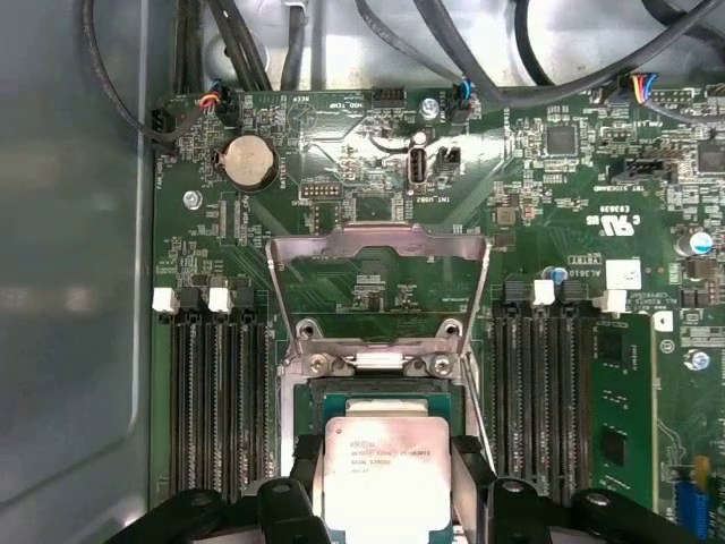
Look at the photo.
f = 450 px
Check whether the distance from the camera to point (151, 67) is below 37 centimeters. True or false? true
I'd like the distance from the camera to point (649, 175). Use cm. 16.6 centimeters
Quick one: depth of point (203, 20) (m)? 0.198 meters
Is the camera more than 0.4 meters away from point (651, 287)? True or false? false
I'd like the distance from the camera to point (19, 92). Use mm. 115 millimeters
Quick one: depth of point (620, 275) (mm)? 172 millimeters
